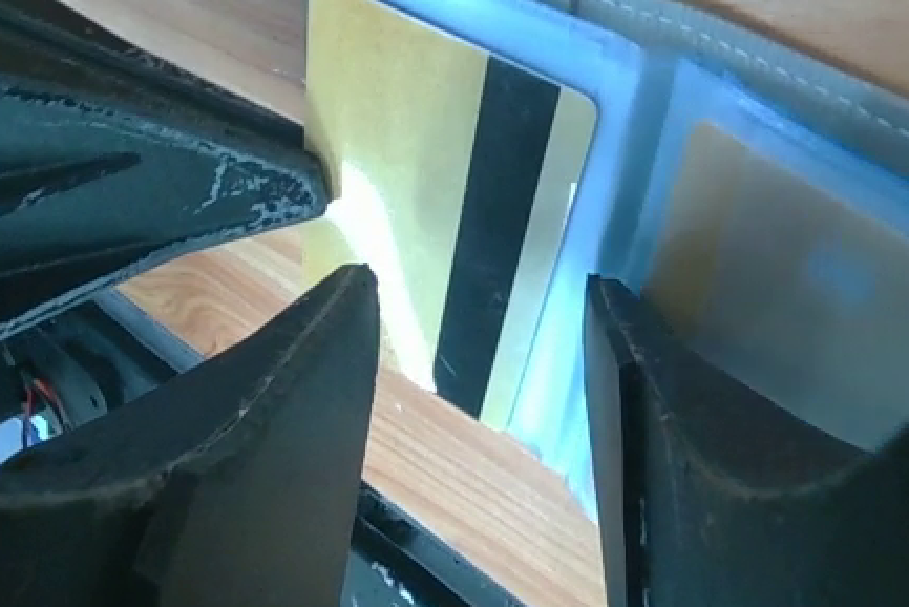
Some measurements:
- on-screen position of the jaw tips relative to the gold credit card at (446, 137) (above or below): below
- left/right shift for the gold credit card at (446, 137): 0.6cm left
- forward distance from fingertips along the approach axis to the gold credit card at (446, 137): 2.2cm
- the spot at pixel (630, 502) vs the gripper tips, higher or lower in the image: lower
